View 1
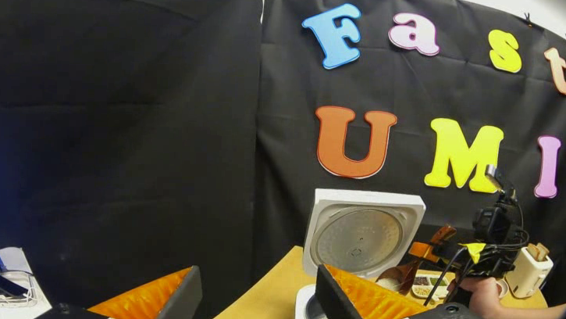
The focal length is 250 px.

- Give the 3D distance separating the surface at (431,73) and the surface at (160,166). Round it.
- 103 cm
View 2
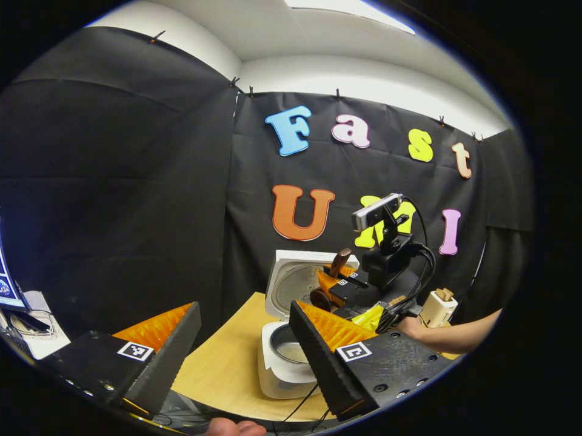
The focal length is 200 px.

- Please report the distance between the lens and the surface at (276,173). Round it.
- 97 cm
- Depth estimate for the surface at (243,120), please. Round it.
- 96 cm
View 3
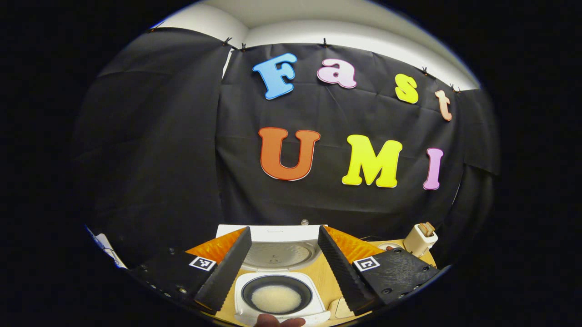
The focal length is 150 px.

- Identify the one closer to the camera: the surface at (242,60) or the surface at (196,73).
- The surface at (196,73)
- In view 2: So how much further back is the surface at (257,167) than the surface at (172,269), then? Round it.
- 30 cm
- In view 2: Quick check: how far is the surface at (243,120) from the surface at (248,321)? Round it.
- 113 cm
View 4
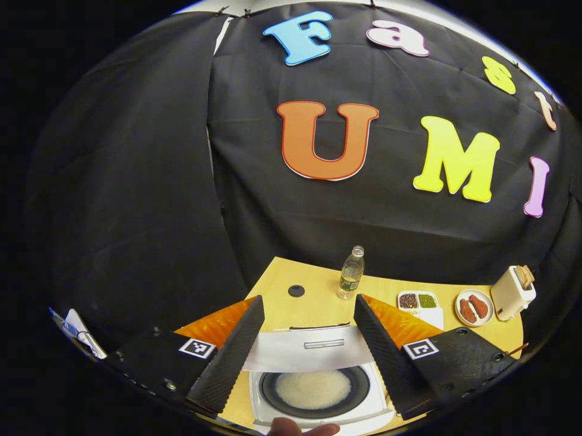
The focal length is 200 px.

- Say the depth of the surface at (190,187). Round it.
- 58 cm
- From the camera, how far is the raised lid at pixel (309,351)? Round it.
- 11 cm
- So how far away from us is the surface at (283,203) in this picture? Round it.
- 66 cm
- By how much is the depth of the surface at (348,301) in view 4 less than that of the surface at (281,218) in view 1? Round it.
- 51 cm
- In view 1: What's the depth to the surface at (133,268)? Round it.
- 62 cm
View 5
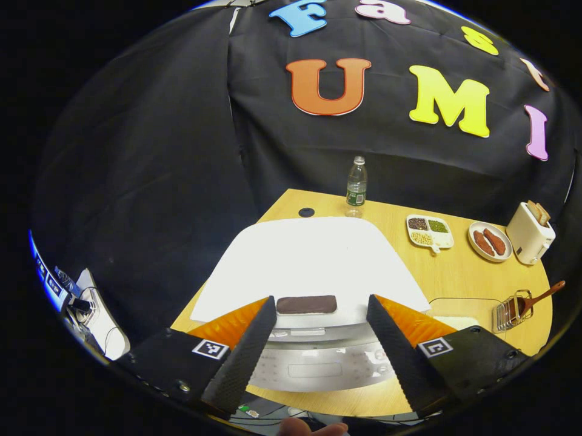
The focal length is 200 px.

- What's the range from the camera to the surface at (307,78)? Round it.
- 53 cm
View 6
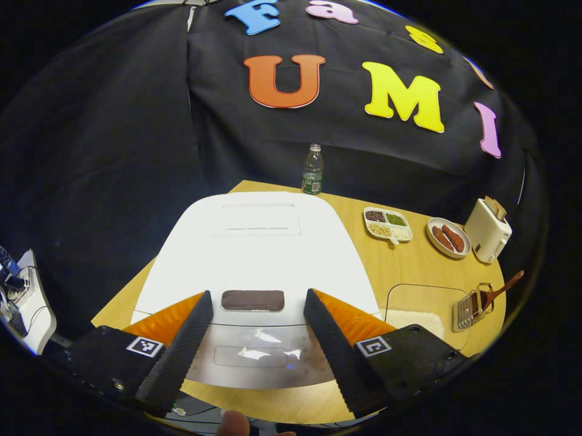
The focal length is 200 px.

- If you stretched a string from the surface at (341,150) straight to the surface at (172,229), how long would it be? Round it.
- 77 cm
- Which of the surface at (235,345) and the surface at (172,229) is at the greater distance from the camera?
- The surface at (172,229)
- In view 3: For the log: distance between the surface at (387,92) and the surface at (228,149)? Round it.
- 96 cm
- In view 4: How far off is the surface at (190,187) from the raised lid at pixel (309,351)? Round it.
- 63 cm
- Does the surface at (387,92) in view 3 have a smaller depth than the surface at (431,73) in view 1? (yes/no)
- Yes
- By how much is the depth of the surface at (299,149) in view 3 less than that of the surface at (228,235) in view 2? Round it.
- 26 cm
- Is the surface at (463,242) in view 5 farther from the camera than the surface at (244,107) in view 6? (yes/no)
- No
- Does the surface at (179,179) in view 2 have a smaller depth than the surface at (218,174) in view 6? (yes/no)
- Yes
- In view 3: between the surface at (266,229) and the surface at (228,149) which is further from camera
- The surface at (228,149)
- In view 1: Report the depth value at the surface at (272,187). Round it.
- 101 cm
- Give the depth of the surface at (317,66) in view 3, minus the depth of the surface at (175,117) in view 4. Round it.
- 16 cm
